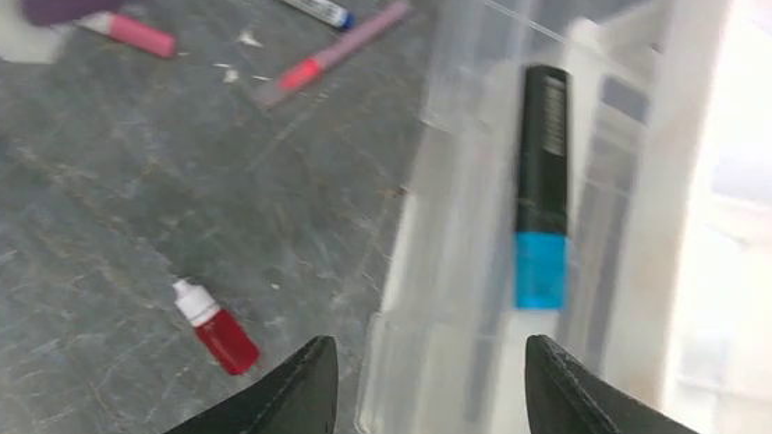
> If this image were mirrored top-to-bottom, would the blue-capped marker @ (541,203) then be to the left or right of the pink marker @ (315,66)?
right
> If the blue-capped marker @ (541,203) is the target, is a leftward correction in the camera view the wrong move?
yes
> Which side of the pink marker @ (315,66) is its far side from the gripper, left or right, as the camera sees it?
left
